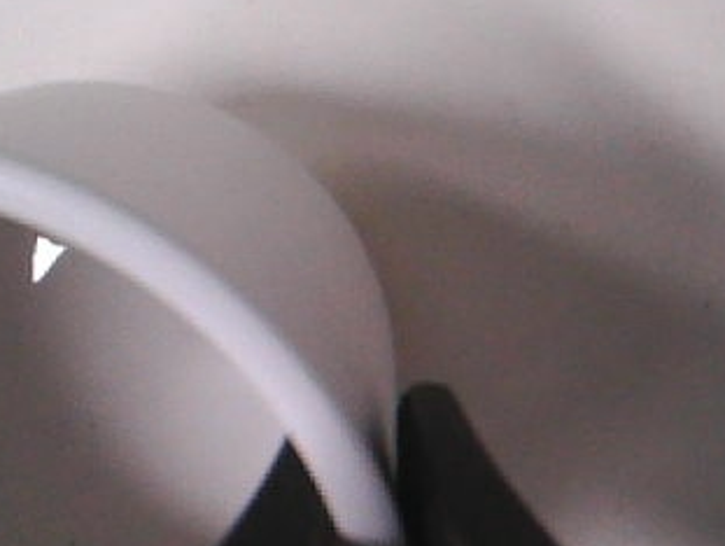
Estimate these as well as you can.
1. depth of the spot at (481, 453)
Estimated at 10.0 centimeters.
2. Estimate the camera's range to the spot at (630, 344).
I'd estimate 16.7 centimeters.
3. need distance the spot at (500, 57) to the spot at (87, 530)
Around 9.6 centimeters.
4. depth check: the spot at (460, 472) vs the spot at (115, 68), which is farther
It's the spot at (115, 68).
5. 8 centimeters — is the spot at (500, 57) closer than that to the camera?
no
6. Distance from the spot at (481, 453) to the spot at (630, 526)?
Best guess: 7.7 centimeters.
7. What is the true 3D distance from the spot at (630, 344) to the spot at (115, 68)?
Somewhere around 9.6 centimeters.
